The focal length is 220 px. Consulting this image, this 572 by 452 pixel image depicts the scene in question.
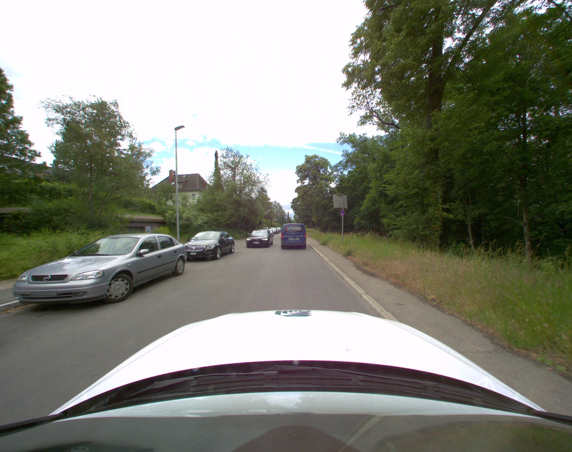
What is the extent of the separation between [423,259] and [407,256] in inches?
56.4

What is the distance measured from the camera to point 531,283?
3399 millimetres

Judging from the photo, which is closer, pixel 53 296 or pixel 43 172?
pixel 53 296

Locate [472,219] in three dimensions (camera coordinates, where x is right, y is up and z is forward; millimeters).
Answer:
(13458, 477, 15670)

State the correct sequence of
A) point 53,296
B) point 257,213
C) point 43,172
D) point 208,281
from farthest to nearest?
point 257,213
point 43,172
point 208,281
point 53,296

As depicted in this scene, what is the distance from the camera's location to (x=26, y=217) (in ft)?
47.4

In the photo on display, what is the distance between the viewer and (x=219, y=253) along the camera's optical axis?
37.4ft

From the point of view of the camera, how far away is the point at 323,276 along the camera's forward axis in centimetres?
692

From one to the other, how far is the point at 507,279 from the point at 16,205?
25.6 m

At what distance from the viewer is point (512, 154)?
9.72 m

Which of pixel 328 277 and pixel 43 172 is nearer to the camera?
pixel 328 277

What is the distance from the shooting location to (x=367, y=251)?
900cm

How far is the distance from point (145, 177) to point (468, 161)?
63.3 ft

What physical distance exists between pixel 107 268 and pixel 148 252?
3.74 ft

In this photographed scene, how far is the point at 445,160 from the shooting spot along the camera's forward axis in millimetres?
7749

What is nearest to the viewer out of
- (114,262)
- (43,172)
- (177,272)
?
(114,262)

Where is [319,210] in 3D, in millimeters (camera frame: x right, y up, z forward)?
(6117, 2799, 39792)

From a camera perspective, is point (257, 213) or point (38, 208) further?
point (257, 213)

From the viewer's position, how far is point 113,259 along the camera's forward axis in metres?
4.93

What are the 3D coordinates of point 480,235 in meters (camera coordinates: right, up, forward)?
(15.34, -0.73, 17.13)

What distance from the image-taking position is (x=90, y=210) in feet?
44.2

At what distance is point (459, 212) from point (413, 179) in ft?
27.8

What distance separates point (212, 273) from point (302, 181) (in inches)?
1293
